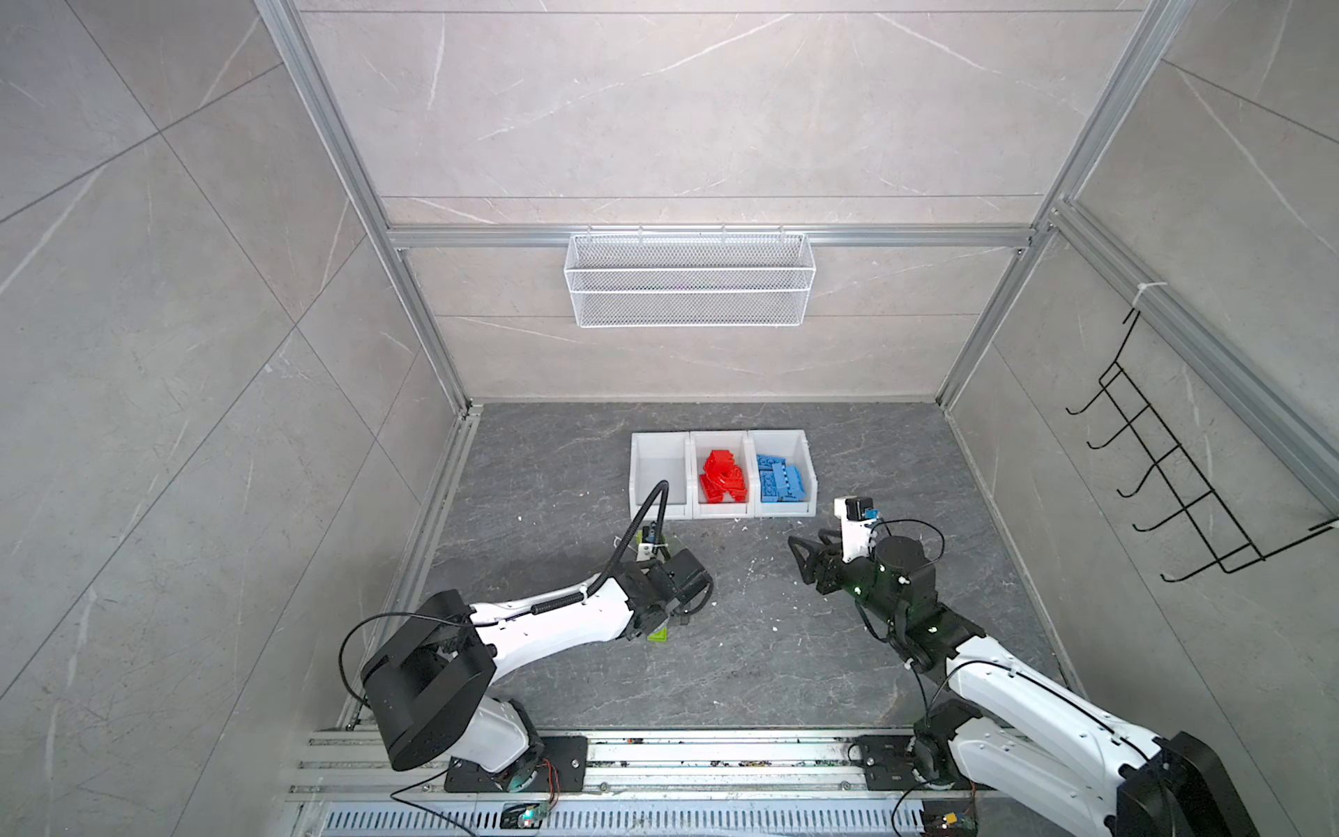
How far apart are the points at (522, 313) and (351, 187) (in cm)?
35.0
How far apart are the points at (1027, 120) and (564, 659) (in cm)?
115.4
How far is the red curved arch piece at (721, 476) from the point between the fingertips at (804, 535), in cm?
23.5
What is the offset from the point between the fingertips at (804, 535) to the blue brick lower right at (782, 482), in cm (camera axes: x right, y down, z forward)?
0.0, -7.3, 18.3
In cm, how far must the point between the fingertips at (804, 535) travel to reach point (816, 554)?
9.9
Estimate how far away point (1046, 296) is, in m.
0.954
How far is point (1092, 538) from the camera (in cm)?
84.3
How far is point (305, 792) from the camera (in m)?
0.741
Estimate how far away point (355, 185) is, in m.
0.846
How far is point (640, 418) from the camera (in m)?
1.206
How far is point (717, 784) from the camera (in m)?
0.742
